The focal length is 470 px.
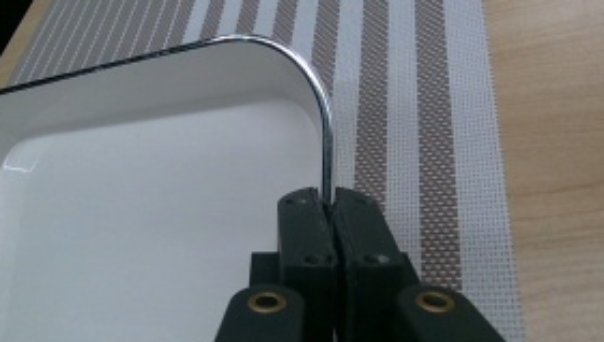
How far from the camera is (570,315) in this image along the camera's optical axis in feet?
0.394

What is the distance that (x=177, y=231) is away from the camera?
0.493 feet

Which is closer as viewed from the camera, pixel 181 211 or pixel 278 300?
pixel 278 300

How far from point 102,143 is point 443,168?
0.128 metres

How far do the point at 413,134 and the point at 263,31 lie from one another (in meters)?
0.105

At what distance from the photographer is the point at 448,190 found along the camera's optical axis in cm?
15.2

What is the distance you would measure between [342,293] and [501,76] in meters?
0.122

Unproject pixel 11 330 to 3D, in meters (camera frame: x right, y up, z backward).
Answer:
(-0.101, -0.055, -0.155)

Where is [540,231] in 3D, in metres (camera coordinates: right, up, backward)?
(0.068, -0.017, -0.134)

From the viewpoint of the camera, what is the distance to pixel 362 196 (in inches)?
3.90

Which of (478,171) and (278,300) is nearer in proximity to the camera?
(278,300)

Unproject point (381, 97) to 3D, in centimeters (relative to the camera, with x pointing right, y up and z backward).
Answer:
(3.0, 2.8, -18.3)

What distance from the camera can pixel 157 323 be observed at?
13.4 cm

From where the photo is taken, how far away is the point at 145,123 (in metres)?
0.177

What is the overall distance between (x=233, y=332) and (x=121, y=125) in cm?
14.1

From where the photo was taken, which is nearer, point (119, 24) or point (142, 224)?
point (142, 224)

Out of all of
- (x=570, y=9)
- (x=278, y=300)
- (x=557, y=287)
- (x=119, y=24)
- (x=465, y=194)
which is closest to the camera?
(x=278, y=300)

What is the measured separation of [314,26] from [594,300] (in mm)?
158

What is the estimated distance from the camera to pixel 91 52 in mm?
293

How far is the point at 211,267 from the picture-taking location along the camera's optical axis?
136 millimetres

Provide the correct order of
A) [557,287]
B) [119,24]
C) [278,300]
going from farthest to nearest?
[119,24]
[557,287]
[278,300]

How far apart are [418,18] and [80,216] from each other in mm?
155

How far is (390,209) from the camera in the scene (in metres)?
0.155
